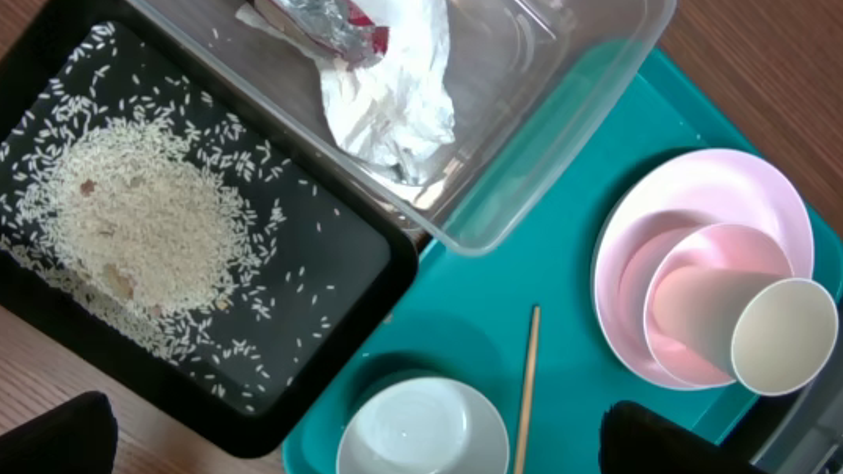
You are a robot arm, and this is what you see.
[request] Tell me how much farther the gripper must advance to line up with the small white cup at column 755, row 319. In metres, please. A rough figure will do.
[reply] approx. 0.19 m
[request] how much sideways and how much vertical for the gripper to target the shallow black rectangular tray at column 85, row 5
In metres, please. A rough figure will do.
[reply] left 0.17 m and up 0.07 m
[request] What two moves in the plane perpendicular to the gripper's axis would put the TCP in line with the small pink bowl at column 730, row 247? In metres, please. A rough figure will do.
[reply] right 0.27 m and down 0.09 m
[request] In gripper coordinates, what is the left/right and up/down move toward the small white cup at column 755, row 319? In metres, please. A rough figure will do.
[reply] right 0.25 m and down 0.11 m
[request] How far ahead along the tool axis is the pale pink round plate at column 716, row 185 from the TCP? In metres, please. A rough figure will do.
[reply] approx. 0.30 m
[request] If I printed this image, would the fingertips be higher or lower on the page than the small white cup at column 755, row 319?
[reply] lower
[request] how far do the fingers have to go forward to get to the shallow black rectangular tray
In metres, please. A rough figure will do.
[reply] approx. 0.28 m
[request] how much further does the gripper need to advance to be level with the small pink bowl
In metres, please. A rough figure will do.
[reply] approx. 0.25 m
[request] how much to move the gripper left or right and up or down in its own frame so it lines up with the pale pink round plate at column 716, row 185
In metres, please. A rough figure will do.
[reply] right 0.27 m and down 0.06 m
